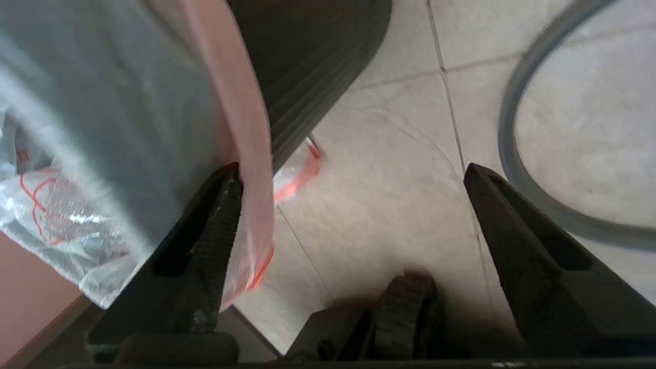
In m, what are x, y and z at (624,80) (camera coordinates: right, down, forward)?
(0.227, -0.081, 0.250)

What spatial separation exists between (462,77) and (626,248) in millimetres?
239

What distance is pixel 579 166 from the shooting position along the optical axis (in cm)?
30.3

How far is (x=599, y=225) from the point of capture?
12.79 inches

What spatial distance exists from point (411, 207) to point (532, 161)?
149 mm

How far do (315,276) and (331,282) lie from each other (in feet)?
0.111

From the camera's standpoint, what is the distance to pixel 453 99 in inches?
12.48

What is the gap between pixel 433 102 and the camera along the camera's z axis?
327 millimetres

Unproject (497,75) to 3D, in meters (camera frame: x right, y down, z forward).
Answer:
(0.148, -0.097, 0.287)

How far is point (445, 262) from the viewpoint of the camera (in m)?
0.459

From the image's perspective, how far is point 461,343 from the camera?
51.7 cm

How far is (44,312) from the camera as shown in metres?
0.538

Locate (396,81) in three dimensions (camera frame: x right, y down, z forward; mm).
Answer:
(68, -105, 330)

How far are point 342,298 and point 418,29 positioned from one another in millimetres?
511

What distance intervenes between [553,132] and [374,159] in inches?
7.19

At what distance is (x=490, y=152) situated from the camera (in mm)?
332

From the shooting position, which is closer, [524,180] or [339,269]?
[524,180]

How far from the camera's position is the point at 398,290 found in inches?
17.97

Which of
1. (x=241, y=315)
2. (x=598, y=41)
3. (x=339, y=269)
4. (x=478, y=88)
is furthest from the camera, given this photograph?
(x=241, y=315)

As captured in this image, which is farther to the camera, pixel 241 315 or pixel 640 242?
pixel 241 315

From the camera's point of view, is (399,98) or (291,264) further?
(291,264)

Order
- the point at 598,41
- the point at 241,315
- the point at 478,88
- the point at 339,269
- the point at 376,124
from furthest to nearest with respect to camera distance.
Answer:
the point at 241,315, the point at 339,269, the point at 376,124, the point at 478,88, the point at 598,41

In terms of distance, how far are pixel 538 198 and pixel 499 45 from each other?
0.159 meters
